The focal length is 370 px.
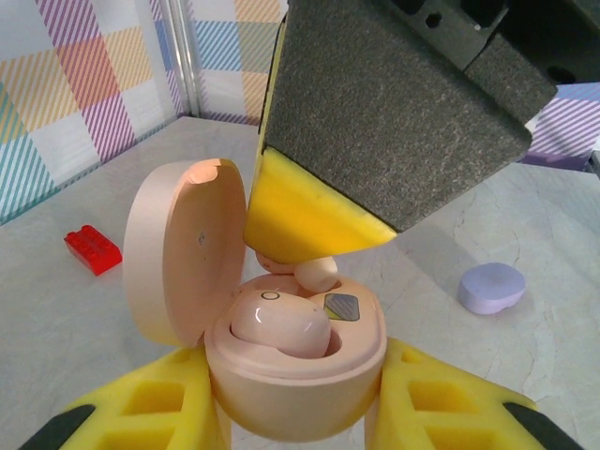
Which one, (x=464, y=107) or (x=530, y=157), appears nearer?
(x=464, y=107)

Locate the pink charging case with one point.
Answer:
[292, 382]

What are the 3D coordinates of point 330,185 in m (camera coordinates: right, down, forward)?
(0.007, -0.008, 0.075)

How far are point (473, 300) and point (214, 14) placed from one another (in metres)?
0.65

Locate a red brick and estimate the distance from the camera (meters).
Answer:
[92, 249], 0.385 meters

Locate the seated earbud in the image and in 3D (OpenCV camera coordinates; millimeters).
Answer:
(279, 323), at (-3, 19, 72)

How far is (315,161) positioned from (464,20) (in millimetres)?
38

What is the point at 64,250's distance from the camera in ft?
1.36

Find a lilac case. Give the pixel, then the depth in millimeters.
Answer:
(491, 286), 322 millimeters

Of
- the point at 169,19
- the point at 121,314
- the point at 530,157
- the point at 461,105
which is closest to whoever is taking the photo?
the point at 461,105

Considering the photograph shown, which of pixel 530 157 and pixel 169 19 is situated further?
pixel 169 19

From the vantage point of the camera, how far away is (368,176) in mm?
75

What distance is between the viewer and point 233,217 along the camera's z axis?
0.10 metres

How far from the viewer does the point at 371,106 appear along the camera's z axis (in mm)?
69

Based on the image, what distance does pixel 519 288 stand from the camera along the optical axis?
32.0 cm

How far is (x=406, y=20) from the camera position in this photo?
6.6cm

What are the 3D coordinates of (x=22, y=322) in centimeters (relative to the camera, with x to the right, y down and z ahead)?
(-25.1, 8.9, 33.7)

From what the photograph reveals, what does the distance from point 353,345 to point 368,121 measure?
0.04m

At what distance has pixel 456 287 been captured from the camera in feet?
1.17

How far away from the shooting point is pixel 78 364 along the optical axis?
30.0 centimetres

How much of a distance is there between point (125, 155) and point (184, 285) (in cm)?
60.7
